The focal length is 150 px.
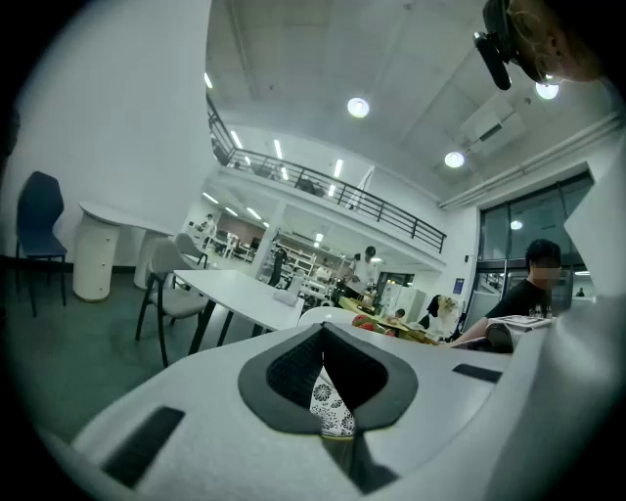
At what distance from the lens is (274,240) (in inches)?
154.33

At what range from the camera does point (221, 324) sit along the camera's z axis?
5.048ft

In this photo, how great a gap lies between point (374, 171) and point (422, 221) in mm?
2375

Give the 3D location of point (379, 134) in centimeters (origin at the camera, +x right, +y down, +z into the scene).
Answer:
(215.2, -401.6, 411.6)

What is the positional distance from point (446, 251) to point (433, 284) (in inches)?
47.89

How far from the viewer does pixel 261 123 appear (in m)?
4.389

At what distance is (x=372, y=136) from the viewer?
4.252 meters

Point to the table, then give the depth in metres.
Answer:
(235, 291), 0.803 metres

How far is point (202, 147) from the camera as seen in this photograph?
1614 millimetres

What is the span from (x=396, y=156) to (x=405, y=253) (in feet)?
11.596

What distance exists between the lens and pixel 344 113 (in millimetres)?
3774

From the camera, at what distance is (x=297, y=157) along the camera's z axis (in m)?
6.107

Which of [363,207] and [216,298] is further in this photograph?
[363,207]

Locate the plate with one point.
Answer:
[318, 314]

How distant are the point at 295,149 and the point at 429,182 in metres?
5.621

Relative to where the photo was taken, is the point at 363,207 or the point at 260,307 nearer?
the point at 260,307

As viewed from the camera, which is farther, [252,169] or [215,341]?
[252,169]

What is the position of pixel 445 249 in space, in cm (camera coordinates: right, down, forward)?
(453.2, -5.1, 424.2)

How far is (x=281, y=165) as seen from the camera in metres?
4.289
